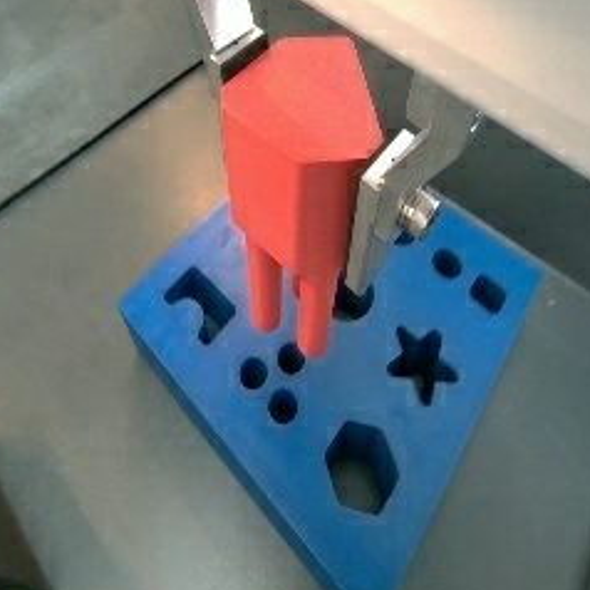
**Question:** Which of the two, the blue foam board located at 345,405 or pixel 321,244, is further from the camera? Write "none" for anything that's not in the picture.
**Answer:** I think the blue foam board located at 345,405.

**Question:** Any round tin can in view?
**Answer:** no

